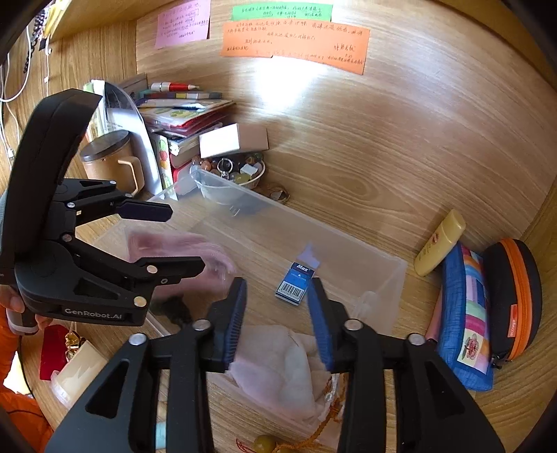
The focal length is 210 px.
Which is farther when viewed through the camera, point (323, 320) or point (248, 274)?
point (248, 274)

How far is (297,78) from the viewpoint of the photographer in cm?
22.5

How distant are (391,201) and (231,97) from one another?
0.930 feet

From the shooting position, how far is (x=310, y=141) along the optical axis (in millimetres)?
274

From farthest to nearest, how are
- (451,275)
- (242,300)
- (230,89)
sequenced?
1. (230,89)
2. (451,275)
3. (242,300)

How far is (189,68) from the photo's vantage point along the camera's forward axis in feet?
0.889

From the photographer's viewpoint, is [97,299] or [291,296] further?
[291,296]

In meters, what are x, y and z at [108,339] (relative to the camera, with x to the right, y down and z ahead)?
(-0.179, 0.116, 0.157)

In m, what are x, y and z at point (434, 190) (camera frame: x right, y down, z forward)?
(0.209, -0.054, 0.221)

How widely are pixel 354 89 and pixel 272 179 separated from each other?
7.41 inches

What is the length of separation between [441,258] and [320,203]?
0.196m

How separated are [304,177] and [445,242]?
0.219 metres

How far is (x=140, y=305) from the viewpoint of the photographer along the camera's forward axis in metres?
0.087

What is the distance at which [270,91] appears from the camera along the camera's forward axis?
0.827 feet

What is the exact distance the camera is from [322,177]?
298 mm

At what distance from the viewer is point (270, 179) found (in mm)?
340

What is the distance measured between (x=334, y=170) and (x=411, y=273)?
0.183 m

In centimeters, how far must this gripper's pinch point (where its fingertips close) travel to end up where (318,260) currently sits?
10.9

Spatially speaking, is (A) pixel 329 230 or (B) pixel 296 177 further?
(B) pixel 296 177

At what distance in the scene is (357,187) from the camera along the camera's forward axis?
0.281 meters

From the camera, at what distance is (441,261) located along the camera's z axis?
221 mm

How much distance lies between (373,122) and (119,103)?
357 mm

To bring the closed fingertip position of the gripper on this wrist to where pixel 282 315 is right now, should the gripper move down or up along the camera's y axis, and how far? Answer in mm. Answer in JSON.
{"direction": "down", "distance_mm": 49}

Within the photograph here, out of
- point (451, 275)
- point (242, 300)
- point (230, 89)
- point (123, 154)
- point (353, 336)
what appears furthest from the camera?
point (230, 89)

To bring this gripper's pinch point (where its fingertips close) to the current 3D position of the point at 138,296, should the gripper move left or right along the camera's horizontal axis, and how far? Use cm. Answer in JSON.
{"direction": "left", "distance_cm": 7.1}

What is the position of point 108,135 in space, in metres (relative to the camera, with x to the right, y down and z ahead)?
(-0.272, -0.158, 0.247)

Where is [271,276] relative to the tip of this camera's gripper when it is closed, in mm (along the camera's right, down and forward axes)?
(-5, 15, 112)
